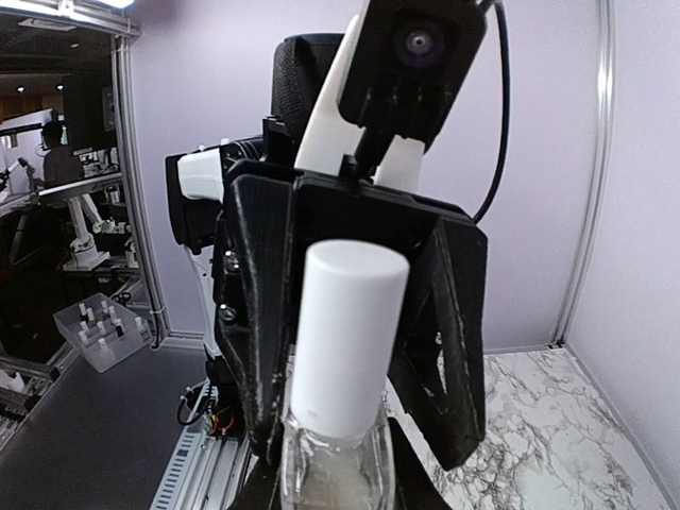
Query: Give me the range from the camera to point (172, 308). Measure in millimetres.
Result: 835
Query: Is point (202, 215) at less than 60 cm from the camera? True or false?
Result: true
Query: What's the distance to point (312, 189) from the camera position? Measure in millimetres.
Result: 121
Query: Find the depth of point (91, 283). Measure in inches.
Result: 47.3
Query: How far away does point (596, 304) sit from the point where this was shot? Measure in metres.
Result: 0.685
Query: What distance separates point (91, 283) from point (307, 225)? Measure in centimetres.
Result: 141.2
